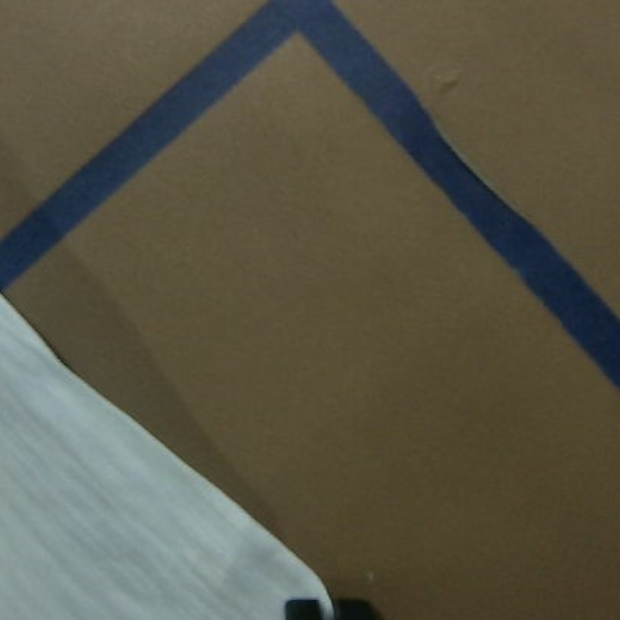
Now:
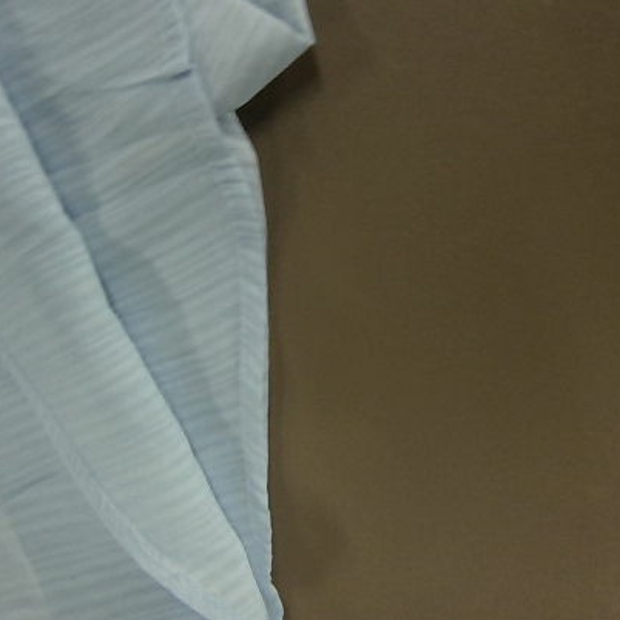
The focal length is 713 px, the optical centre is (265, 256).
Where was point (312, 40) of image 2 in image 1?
out of view
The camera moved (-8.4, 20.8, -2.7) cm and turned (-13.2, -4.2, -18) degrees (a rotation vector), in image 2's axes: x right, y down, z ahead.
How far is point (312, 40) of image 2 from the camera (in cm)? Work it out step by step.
Match in image 1: out of view, so can't triangulate
Depth by eye ≈ 23.2 cm
